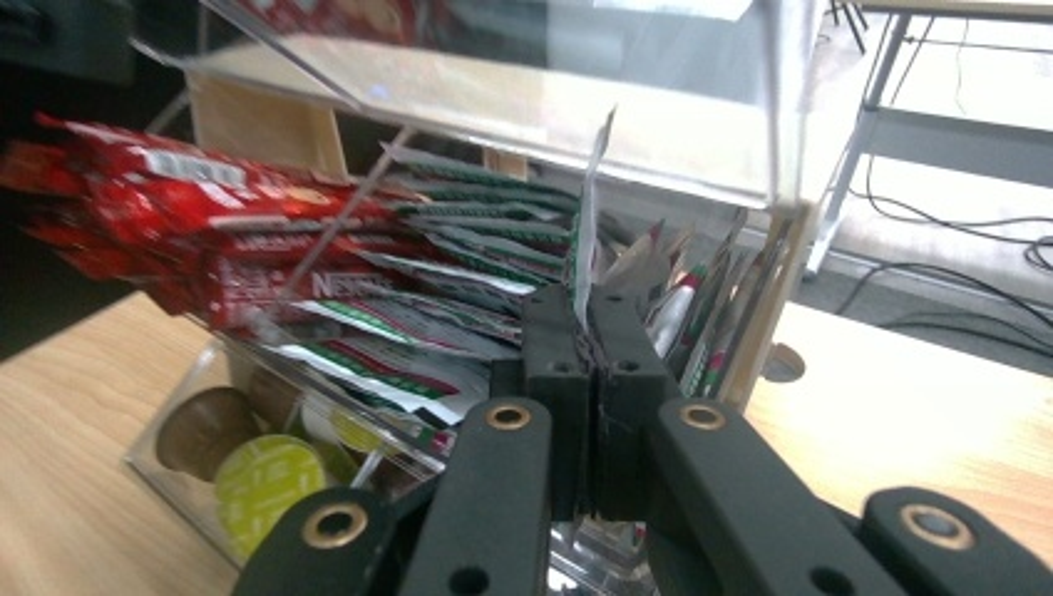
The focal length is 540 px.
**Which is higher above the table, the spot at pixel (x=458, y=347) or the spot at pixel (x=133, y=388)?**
the spot at pixel (x=458, y=347)

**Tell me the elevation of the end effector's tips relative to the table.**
0.237 m

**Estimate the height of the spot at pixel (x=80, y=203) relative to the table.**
0.225 m

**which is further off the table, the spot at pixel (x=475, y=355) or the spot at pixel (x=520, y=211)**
the spot at pixel (x=520, y=211)

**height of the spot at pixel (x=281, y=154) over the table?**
0.198 m

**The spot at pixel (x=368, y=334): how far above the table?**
0.197 m

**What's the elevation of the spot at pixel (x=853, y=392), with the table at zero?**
0.000 m

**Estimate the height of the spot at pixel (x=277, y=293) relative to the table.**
0.210 m

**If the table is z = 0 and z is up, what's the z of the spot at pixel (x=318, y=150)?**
0.193 m

